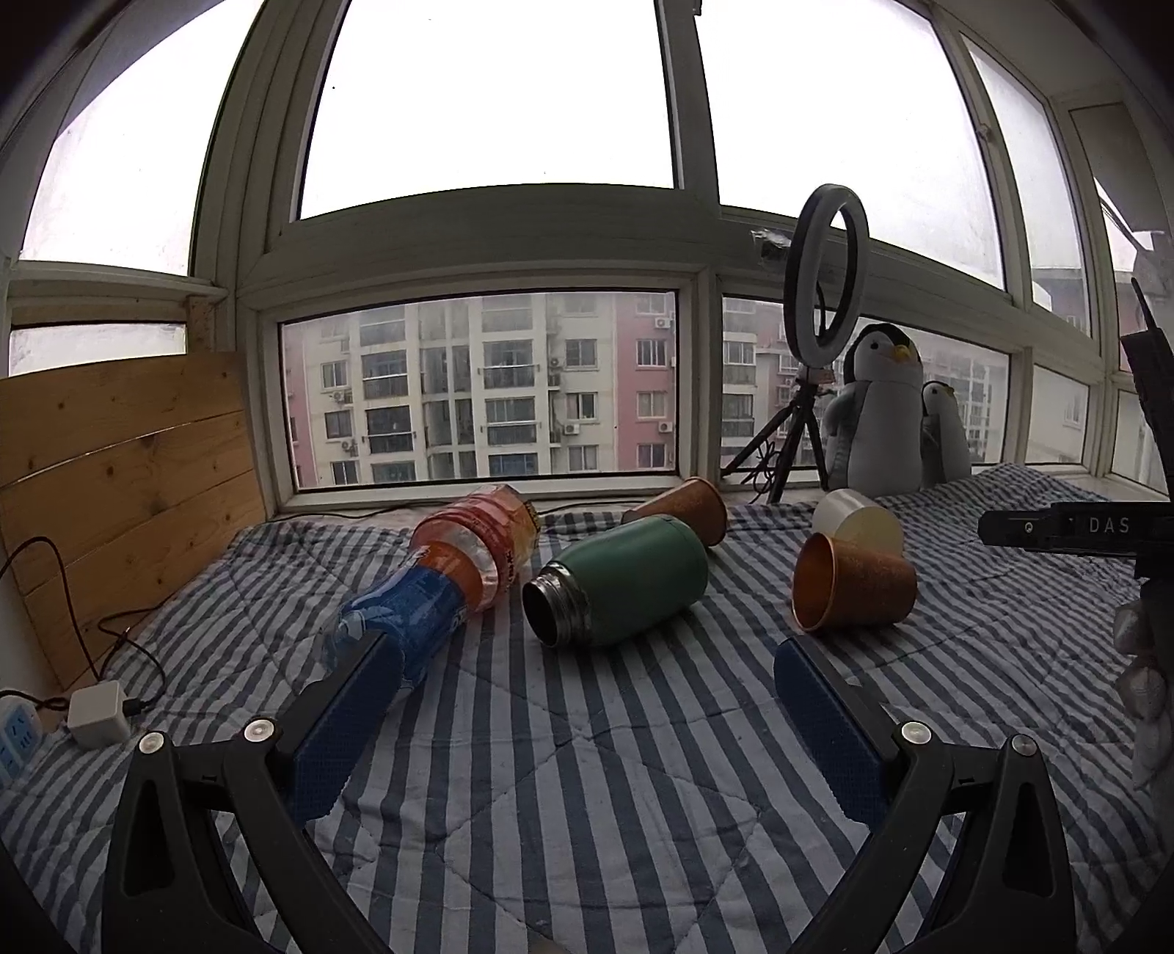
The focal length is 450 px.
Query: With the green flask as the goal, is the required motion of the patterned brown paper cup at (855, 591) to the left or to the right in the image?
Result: left
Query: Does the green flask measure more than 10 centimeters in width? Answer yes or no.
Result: no
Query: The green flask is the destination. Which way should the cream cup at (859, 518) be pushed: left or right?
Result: left
